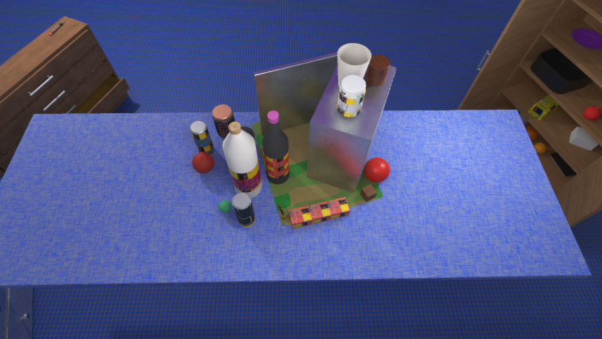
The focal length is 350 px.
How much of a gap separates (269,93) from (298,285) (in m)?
0.958

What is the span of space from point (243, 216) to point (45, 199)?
2.151 ft

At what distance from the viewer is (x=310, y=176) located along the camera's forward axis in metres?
1.150

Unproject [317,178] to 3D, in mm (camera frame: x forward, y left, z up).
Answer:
(1144, -53, -30)

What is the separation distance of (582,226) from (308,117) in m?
1.609

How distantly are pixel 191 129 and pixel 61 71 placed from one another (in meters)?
1.139

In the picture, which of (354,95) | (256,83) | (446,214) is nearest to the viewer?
(354,95)

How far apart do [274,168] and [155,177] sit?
0.412m

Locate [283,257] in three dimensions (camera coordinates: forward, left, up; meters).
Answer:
(1.019, 0.052, -0.257)

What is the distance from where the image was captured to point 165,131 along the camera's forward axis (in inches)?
49.27

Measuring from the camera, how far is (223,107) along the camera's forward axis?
1.178m

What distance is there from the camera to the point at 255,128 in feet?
4.150

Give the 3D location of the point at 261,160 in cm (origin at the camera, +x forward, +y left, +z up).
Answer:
(119.4, 13.5, 3.1)

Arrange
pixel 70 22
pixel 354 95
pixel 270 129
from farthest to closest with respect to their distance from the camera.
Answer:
pixel 70 22 > pixel 270 129 > pixel 354 95

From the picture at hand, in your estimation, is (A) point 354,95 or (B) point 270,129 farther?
(B) point 270,129

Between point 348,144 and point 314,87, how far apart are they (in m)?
0.292

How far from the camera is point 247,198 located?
0.968m

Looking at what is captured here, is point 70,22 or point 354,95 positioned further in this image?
point 70,22

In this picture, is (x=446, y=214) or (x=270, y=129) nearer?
(x=270, y=129)

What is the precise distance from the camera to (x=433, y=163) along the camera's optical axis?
1199 mm

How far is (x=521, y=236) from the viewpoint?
106.6 centimetres

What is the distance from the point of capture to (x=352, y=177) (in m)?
1.058

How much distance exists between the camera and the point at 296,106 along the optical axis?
1178 mm
